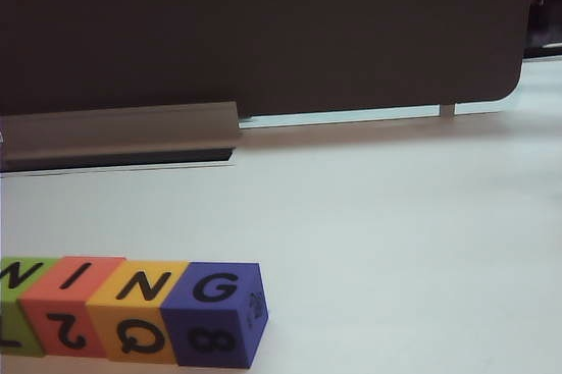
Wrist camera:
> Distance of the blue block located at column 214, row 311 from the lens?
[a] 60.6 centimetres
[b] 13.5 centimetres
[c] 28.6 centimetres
c
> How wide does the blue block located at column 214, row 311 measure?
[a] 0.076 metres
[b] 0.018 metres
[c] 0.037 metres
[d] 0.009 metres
a
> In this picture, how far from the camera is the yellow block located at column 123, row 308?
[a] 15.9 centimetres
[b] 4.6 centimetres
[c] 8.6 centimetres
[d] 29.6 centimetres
d
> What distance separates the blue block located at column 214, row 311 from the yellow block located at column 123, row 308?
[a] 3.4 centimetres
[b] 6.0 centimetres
b
